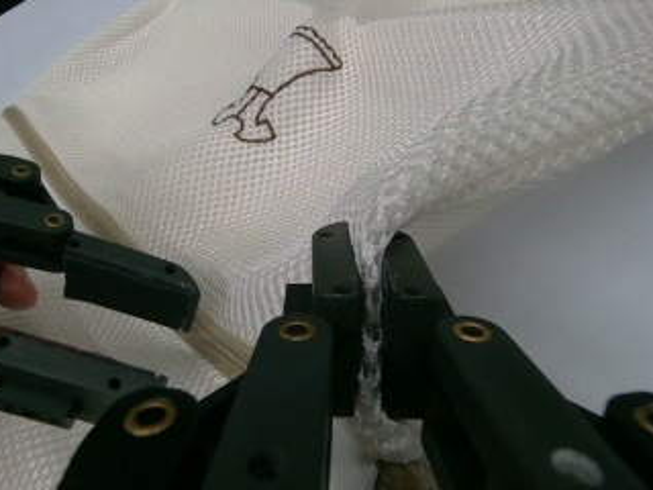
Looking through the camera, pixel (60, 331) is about 19.1 centimeters away.
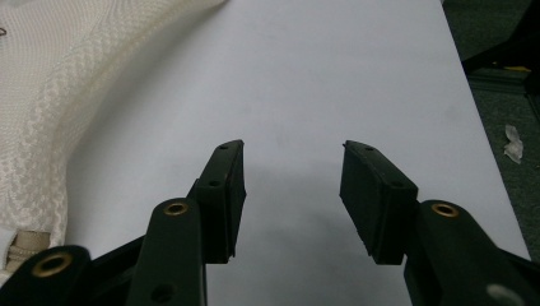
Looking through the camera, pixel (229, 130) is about 15.8 centimeters away.
